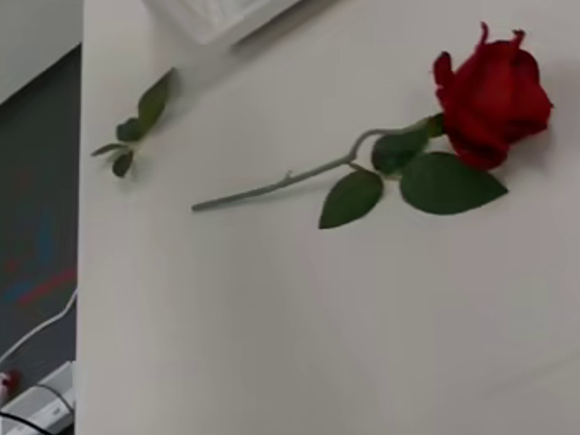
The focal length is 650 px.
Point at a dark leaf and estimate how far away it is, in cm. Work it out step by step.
Position in the image: (434, 182)
Edge pixels: (439, 213), (464, 163)
Apparent span = sqrt((464 - 439)^2 + (213 - 163)^2) = 56 px
Real span ≈ 4.1 cm
Distance = focal length * real span / apparent span = 650 * 4.1 / 56 = 47.6 cm
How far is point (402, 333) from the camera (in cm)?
41.4
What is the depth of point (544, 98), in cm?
39.0
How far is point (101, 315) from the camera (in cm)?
59.8
